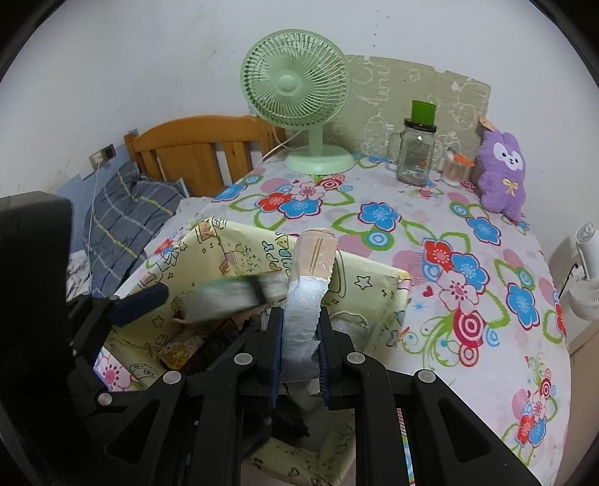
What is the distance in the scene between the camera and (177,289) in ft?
0.635

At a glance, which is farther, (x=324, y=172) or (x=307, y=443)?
(x=324, y=172)

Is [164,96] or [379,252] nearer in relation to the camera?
[379,252]

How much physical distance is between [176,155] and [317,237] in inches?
38.76

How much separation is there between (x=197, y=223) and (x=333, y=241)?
0.335 meters

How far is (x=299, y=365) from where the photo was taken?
0.094 m

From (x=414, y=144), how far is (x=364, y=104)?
203mm

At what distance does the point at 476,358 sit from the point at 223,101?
2.910 feet

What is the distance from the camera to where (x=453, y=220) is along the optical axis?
1.161 feet

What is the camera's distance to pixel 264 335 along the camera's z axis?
0.324 ft

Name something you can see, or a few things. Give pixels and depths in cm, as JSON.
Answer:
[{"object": "white-and-beige wrapped pack", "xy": [311, 277], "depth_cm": 11.7}]

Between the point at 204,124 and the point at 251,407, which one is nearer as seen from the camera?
the point at 251,407

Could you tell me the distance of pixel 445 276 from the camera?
0.266 meters

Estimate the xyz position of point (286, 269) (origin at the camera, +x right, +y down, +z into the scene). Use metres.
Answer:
(-0.009, 0.012, 0.201)

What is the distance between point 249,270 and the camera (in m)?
0.230

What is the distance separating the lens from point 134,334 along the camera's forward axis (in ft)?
0.502

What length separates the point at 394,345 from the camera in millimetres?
118

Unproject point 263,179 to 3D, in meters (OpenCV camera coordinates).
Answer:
(-0.075, -0.171, 0.492)
